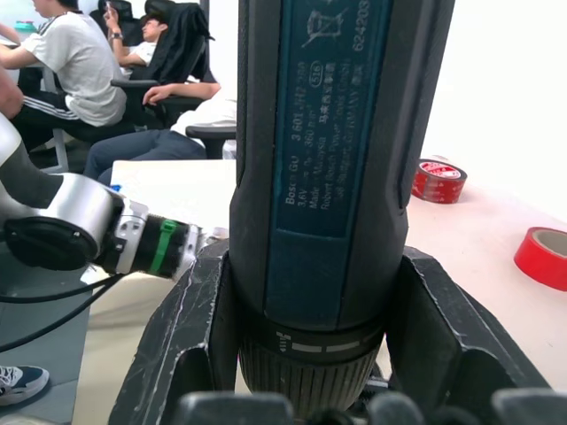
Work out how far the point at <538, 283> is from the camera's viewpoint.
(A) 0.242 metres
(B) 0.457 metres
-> B
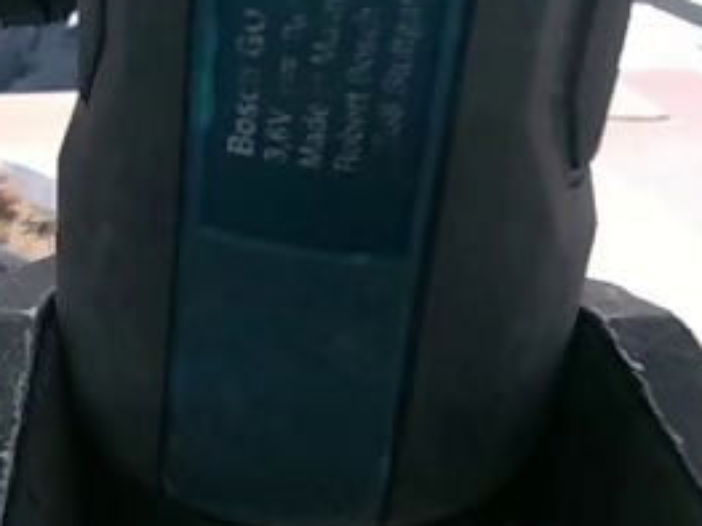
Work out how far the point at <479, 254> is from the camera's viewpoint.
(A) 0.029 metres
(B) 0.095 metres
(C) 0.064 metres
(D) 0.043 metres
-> C
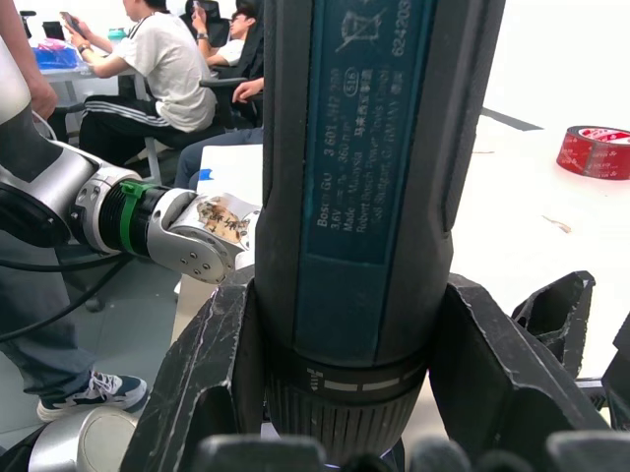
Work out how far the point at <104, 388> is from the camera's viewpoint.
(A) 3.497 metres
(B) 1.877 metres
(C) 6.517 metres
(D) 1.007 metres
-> D
